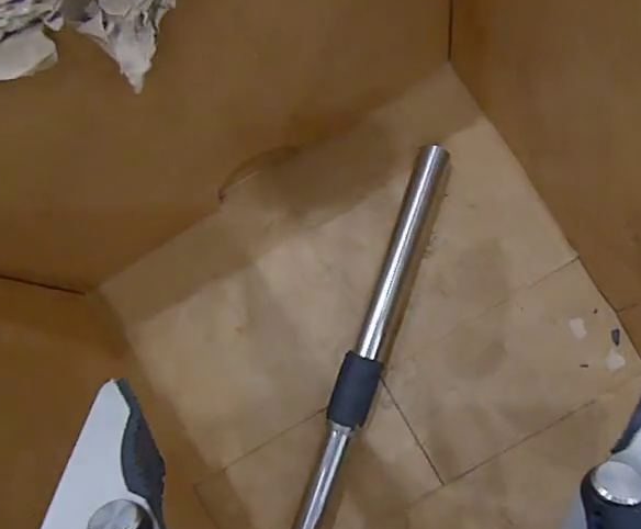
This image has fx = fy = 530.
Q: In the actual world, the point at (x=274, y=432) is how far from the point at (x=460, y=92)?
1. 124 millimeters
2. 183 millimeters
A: 2.
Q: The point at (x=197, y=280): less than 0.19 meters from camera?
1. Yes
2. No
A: 2.
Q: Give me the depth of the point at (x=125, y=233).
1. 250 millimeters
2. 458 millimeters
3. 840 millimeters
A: 1.
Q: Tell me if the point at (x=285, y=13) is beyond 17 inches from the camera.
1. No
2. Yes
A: 1.
